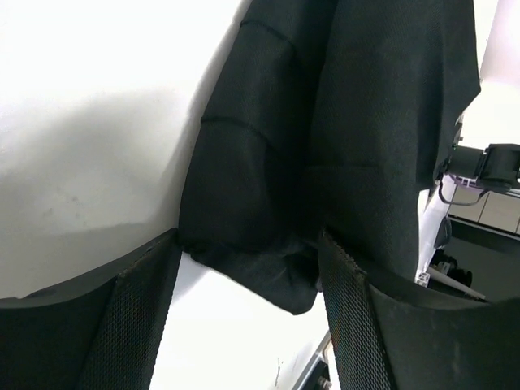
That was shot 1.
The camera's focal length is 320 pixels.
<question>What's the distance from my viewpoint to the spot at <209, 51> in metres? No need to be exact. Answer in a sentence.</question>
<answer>The distance from the camera to the spot at <209, 51> comes out to 0.13 meters.</answer>
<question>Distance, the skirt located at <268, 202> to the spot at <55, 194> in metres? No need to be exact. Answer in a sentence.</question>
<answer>The vector from the skirt located at <268, 202> to the spot at <55, 194> has a length of 0.08 meters.</answer>
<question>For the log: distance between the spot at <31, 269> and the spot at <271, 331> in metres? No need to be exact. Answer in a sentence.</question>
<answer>A straight line from the spot at <31, 269> to the spot at <271, 331> would be 0.20 meters long.</answer>
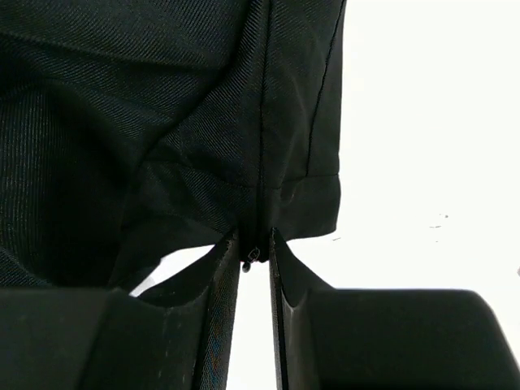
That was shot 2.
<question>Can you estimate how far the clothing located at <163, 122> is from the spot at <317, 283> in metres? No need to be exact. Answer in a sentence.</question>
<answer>The distance from the spot at <317, 283> to the clothing located at <163, 122> is 0.11 meters.</answer>
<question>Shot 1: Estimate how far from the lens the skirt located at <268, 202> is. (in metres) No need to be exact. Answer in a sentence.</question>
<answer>Looking through the camera, the skirt located at <268, 202> is about 0.15 meters away.</answer>
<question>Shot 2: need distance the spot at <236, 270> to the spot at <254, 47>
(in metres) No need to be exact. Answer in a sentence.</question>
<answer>The real-world distance between the spot at <236, 270> and the spot at <254, 47> is approximately 0.09 meters.</answer>
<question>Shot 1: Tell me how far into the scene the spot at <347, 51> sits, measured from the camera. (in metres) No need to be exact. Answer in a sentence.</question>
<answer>Seen from the camera, the spot at <347, 51> lies at a depth of 0.13 meters.</answer>
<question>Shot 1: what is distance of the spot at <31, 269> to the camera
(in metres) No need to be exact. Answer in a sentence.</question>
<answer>The camera is separated from the spot at <31, 269> by 0.10 meters.</answer>
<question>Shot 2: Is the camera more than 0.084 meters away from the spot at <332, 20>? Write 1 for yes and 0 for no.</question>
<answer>1</answer>
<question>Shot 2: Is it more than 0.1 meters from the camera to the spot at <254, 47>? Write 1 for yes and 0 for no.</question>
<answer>1</answer>
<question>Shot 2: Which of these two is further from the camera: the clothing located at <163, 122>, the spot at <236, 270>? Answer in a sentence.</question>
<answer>Of the clothing located at <163, 122> and the spot at <236, 270>, the one sitting further away is the clothing located at <163, 122>.</answer>
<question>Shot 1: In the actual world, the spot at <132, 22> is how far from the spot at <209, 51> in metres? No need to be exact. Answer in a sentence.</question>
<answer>A straight line from the spot at <132, 22> to the spot at <209, 51> would be 0.04 meters long.</answer>
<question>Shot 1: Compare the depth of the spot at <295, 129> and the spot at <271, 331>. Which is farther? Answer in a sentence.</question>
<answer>Of the two, the spot at <295, 129> and the spot at <271, 331>, the farther is the spot at <271, 331>.</answer>
